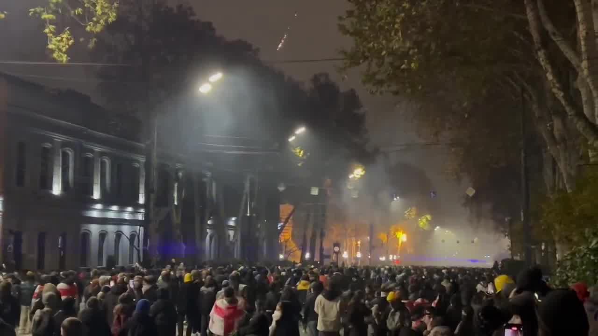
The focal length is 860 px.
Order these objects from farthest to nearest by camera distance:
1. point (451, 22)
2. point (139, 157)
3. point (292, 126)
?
point (292, 126) → point (139, 157) → point (451, 22)

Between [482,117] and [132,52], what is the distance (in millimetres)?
25778

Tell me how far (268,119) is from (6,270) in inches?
1354

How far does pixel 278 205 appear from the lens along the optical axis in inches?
3049

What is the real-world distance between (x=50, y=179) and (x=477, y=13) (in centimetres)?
2672

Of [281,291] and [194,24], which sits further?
[194,24]

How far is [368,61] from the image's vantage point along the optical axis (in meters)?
19.9

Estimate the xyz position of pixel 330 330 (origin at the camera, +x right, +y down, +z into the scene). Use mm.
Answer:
(545, 2857, 15047)

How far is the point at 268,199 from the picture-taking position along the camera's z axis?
247 ft

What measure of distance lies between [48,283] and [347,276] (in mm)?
10832

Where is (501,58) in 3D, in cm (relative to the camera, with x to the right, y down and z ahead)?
(618, -335, 2609)

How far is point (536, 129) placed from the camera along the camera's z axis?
37875 millimetres

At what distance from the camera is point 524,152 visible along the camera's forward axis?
1154 inches

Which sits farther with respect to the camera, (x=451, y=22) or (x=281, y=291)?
(x=451, y=22)

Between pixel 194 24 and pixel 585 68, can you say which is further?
pixel 194 24

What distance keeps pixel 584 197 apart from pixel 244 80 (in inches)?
1762

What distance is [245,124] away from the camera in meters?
64.8

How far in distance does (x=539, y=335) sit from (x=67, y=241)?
3973 cm

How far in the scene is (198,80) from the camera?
5497cm

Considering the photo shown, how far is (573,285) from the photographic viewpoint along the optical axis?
11664 millimetres

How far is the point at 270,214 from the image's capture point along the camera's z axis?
76000 mm

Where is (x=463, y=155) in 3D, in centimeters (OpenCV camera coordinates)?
(805, -63, 4206)

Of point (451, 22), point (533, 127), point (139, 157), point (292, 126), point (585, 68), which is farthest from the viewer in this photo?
point (292, 126)
